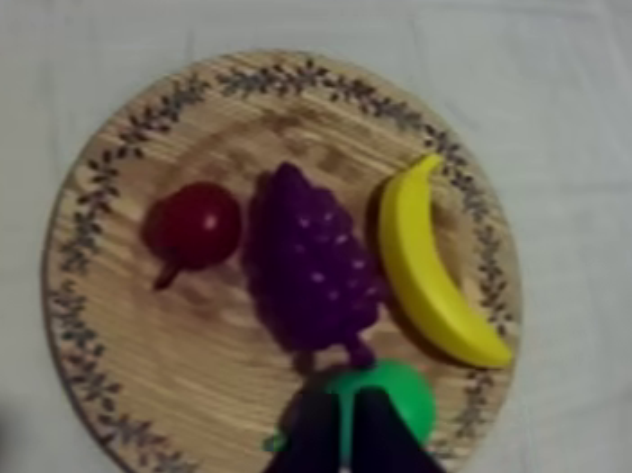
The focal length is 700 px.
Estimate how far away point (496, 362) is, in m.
0.46
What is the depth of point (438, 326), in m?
0.44
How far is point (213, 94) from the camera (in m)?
0.46
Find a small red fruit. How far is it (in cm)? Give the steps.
Pixel: (195, 222)
Opposite edges: (172, 194), (207, 267)
Apparent size = sqrt((207 - 172)^2 + (267 - 194)^2) = 81 px
True size ≈ 4.7 cm
Depth = focal length * true size / apparent size = 700 * 4.7 / 81 = 40.6 cm
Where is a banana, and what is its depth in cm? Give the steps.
Pixel: (451, 324)
Opposite edges: (398, 175), (467, 365)
Apparent size = sqrt((467 - 398)^2 + (365 - 175)^2) = 202 px
True size ≈ 13.4 cm
Depth = focal length * true size / apparent size = 700 * 13.4 / 202 = 46.4 cm
